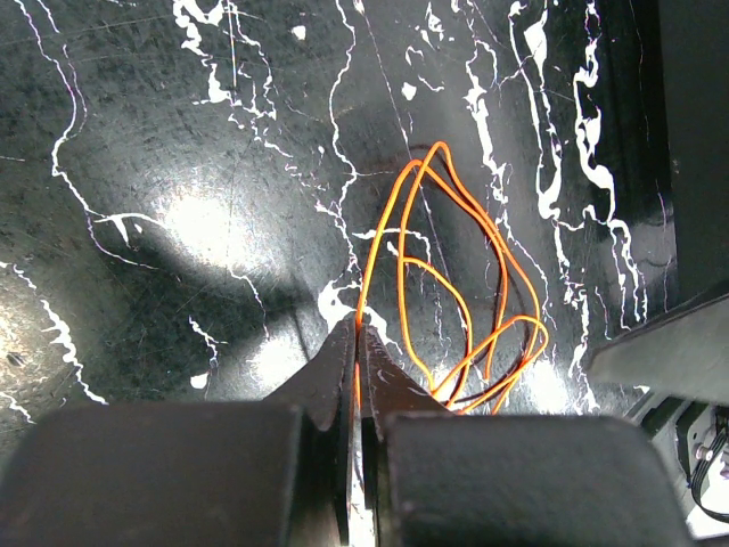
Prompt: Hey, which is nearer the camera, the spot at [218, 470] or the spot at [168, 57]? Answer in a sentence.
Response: That's the spot at [218, 470].

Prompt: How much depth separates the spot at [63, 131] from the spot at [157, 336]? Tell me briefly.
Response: 0.9 inches more distance.

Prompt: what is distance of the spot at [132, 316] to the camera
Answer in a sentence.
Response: That's 5.5 inches.

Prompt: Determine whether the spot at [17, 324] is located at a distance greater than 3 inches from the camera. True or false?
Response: true

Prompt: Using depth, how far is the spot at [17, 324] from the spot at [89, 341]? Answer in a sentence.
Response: The distance is about 0.7 inches.

